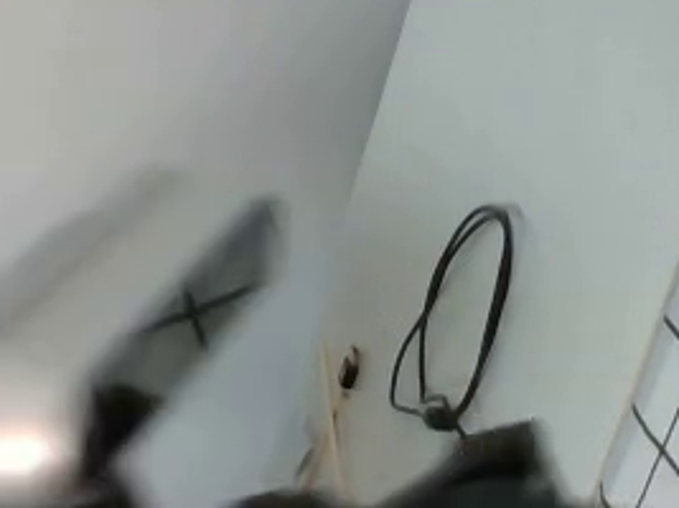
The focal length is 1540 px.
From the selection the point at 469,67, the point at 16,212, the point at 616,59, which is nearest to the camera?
the point at 616,59

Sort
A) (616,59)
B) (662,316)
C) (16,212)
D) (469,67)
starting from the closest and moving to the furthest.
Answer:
(662,316) < (616,59) < (469,67) < (16,212)

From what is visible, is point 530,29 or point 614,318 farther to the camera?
point 530,29

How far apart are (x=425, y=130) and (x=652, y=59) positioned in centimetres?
36.0

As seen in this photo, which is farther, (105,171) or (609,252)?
(105,171)

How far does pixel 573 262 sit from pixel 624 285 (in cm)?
6.9

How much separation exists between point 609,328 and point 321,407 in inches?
18.62

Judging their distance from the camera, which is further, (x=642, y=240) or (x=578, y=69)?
(x=578, y=69)

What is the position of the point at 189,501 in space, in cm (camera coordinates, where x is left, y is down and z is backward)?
(13.1, 21.6, -135.0)

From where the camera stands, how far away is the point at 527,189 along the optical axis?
0.858 m

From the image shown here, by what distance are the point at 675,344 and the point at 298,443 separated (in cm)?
59.3

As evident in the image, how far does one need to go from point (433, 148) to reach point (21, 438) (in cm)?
80.4

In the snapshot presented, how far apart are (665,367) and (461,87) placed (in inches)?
17.26

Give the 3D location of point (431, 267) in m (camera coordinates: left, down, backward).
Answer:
(-0.058, 0.009, -0.985)

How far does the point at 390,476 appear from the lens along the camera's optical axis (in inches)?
37.03

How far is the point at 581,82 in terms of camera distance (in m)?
0.823

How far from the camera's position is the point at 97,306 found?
11.44 inches

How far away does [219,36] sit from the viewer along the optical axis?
4.077ft

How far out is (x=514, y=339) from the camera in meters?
0.808

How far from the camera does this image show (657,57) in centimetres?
73.6

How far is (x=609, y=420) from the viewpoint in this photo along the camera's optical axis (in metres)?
0.670

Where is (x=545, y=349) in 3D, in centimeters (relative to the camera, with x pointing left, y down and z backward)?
(-10.3, 4.7, -76.6)

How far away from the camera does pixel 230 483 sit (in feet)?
4.437
